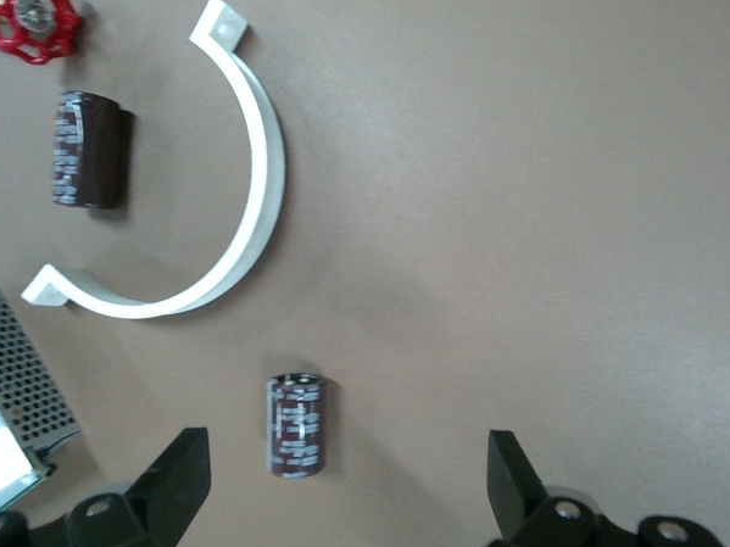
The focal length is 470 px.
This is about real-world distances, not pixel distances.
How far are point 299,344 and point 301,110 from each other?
12.7 centimetres

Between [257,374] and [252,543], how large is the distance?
9.9 centimetres

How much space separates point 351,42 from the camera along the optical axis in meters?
0.248

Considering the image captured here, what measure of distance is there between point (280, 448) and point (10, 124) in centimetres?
26.2

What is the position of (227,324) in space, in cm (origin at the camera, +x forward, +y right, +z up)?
(26.9, -7.8, -2.9)

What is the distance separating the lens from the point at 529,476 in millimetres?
118

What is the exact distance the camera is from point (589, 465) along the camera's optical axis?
22.8 centimetres

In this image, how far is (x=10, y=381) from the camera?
0.908 ft

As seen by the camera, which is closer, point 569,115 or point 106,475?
point 569,115

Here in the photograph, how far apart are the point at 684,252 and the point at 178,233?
264 millimetres

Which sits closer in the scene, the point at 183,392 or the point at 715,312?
the point at 715,312

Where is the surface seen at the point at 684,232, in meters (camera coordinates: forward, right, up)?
(0.215, 0.149, 0.019)

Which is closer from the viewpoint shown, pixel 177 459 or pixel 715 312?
pixel 177 459

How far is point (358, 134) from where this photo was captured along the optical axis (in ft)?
0.817

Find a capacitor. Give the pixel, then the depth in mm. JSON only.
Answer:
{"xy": [297, 424], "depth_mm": 234}

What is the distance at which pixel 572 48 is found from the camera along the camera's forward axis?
0.735 ft

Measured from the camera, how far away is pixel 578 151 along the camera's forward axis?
0.225m

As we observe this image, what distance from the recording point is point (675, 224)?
8.51 inches
